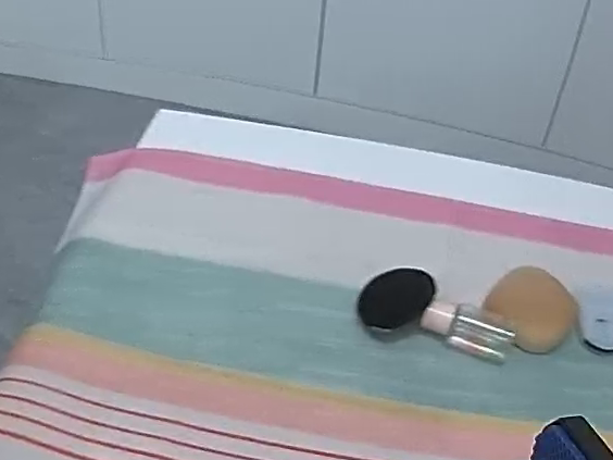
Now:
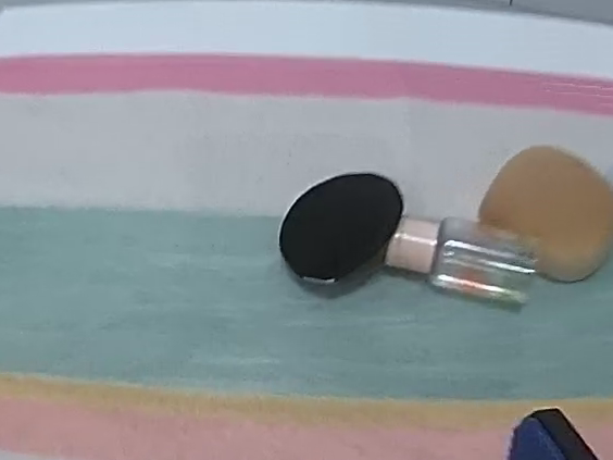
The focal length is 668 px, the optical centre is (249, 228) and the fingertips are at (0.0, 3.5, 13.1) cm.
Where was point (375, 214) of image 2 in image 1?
[418, 295]
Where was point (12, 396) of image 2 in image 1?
[182, 374]
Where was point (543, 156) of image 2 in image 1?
[530, 272]
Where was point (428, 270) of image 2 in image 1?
[446, 333]
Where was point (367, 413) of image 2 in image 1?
[407, 412]
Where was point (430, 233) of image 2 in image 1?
[450, 310]
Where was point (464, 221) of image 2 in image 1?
[473, 306]
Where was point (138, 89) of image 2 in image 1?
[267, 191]
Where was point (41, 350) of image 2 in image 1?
[202, 349]
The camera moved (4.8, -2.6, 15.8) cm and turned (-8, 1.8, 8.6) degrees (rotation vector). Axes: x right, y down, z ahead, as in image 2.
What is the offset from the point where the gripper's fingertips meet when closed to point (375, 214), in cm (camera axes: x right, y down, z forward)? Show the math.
Same point in image 1: (418, 295)
Lens distortion: small
Corrected for the turn = (418, 295) rotated by (8, -1.8, -8.6) degrees = (397, 177)
Parallax in y = 177 - 214 = -37 px
Pixels from centre = 177 - 228 = -51 px
Depth = (focal length * move down - pixels from centre * move ahead) / parallax = (668 * (-2.6) - (-51) * 15.8) / (-37) = (-1736.8 - (-805.8)) / (-37) = -931 / (-37) = 25.2 cm
Right of the camera = (x - centre x) * depth / focal length = (375 - 249) * 25.2 / 668 = 4.8 cm
Down from the camera = (y - centre y) * depth / focal length = (214 - 228) * 25.2 / 668 = -0.5 cm
From the fingertips = (right, down, depth) - fingertips = (4.8, -0.5, 25.2) - (0.0, 3.5, 13.1) = (4.8, -4.0, 12.1) cm
Between the fingers? no
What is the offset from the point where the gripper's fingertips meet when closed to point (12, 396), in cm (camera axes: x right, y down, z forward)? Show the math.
Same point in image 1: (182, 374)
Lens distortion: too large to triangulate
Estimated depth ≈ 23.8 cm
Right of the camera ≈ -9.0 cm
Down from the camera ≈ 6.4 cm
From the fingertips = (right, down, depth) - fingertips = (-9.0, 6.4, 23.8) - (0.0, 3.5, 13.1) = (-9.0, 2.9, 10.7) cm
Between the fingers? no
